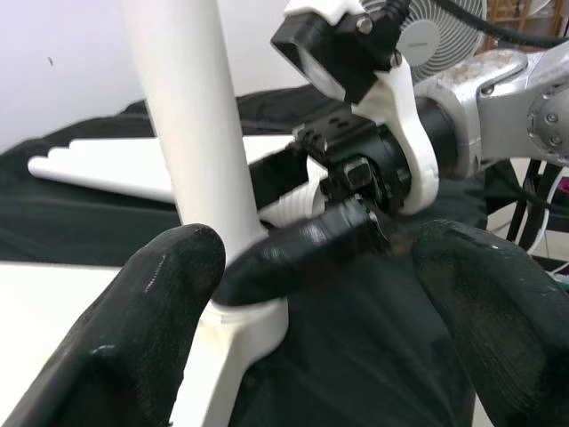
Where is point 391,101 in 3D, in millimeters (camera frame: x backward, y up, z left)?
(-166, 50, -47)

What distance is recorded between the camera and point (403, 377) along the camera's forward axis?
183 mm

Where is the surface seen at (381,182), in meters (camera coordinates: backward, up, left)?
(-0.168, 0.013, -0.043)

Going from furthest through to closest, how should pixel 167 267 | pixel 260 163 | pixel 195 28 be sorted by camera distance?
pixel 260 163 → pixel 195 28 → pixel 167 267

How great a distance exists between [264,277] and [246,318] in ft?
0.135

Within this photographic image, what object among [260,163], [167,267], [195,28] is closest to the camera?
[167,267]

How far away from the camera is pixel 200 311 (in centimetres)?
8.4

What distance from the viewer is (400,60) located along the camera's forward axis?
15.1cm

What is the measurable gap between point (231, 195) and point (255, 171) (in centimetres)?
3.2

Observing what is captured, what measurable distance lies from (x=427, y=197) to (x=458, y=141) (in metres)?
0.041

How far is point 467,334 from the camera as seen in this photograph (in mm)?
75

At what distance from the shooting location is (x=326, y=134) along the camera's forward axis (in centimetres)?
18.1

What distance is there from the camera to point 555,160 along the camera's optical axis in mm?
179

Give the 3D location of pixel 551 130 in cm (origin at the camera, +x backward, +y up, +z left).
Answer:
(-17.5, 3.9, -12.8)

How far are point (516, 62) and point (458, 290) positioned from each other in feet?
0.535

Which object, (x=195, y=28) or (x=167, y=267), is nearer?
(x=167, y=267)

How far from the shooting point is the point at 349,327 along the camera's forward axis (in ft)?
0.687

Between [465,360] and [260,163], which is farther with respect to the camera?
[260,163]

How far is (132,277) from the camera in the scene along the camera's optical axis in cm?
6.6

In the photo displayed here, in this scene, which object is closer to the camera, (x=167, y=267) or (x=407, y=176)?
(x=167, y=267)

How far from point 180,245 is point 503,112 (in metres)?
0.180

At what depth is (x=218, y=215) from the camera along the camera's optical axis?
18.3 centimetres

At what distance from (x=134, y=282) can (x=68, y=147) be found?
0.558 metres
